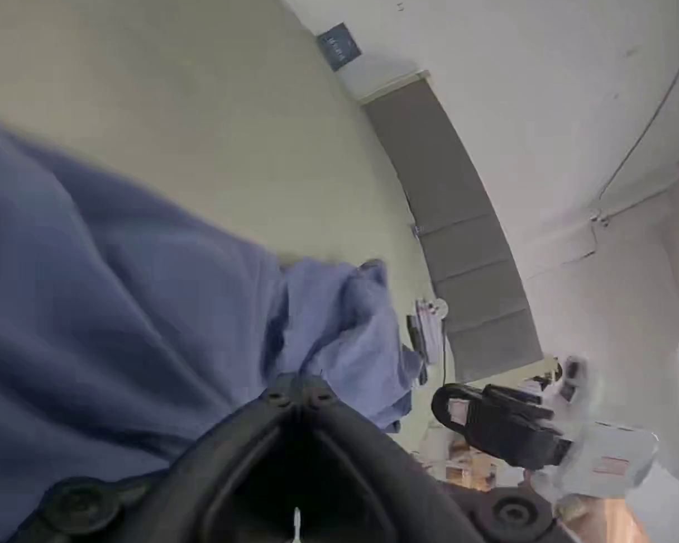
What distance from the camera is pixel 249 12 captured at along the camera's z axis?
391 mm

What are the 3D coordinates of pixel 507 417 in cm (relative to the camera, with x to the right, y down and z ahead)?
(13.2, 11.4, 21.2)

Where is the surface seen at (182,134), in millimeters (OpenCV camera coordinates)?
(-102, -89, 177)

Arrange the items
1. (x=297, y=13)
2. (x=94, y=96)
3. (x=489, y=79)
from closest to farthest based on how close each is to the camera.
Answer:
1. (x=94, y=96)
2. (x=297, y=13)
3. (x=489, y=79)

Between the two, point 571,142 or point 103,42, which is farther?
point 571,142

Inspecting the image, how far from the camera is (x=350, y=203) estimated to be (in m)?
0.50

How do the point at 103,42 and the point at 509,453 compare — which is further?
the point at 509,453

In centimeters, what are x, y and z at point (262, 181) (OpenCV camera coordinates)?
(-6.7, -7.8, 26.2)

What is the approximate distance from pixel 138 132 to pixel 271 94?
26.2 cm

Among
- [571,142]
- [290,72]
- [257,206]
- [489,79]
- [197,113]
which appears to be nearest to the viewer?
[197,113]

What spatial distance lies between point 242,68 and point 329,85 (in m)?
0.54

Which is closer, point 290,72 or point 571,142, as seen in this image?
point 290,72

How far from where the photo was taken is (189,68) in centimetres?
20.0

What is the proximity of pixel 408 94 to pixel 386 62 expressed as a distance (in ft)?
0.54

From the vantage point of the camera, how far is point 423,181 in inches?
40.82

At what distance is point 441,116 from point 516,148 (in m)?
1.31

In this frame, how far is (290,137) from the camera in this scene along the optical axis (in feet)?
1.18

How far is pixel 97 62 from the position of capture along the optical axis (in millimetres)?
115

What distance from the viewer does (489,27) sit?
972mm

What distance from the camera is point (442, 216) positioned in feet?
3.27

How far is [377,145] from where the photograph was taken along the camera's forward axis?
1034 mm

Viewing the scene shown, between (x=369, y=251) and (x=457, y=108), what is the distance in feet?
4.49

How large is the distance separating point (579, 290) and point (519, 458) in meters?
4.83
